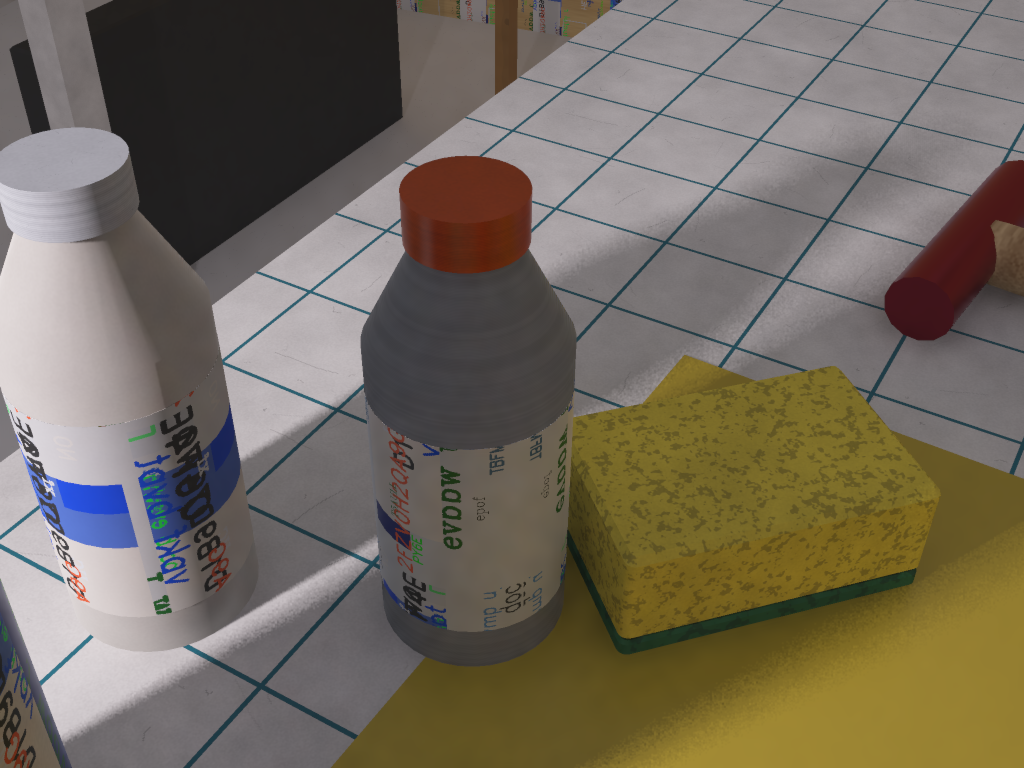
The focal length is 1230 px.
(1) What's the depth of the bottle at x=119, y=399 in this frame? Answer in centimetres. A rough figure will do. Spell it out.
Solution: Twenty-nine centimetres
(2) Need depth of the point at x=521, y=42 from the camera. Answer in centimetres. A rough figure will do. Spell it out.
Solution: Two hundred eighty-two centimetres
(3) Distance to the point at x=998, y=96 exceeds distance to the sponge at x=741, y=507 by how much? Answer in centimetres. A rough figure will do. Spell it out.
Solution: Twenty-nine centimetres
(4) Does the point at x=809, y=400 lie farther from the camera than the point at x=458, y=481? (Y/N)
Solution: Y
